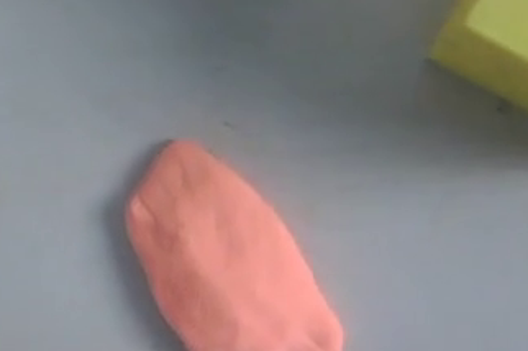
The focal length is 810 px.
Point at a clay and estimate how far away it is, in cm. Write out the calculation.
Pixel: (227, 269)
Opposite edges: (165, 314), (290, 233)
Size in the image = √((290 - 165)² + (314 - 233)²) = 149 px
Real size ≈ 4.0 cm
Depth = focal length · real size / size in the image = 810 · 4.0 / 149 = 21.7 cm
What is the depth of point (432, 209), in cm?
21.8
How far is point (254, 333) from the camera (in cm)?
21.5
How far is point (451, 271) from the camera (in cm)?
22.0
